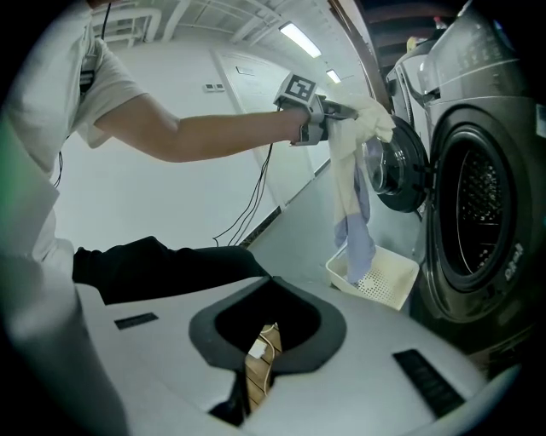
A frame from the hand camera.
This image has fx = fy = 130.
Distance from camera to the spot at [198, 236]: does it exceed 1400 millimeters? no
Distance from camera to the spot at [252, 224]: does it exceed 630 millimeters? yes
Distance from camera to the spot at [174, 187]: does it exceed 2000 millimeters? no
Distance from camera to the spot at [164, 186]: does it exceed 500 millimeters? yes
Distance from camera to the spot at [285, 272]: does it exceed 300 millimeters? yes
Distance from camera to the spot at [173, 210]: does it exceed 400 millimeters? yes
